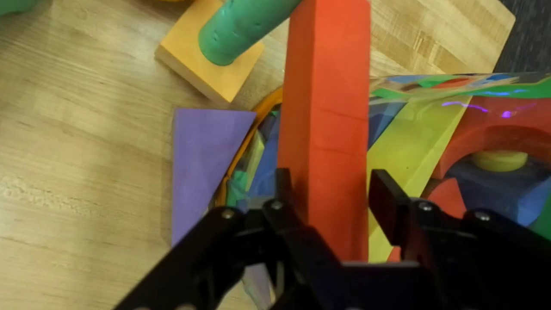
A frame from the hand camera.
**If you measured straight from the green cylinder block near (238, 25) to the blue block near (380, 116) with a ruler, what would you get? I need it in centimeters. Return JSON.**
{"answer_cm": 12.4}

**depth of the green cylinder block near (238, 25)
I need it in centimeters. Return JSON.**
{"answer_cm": 22.6}

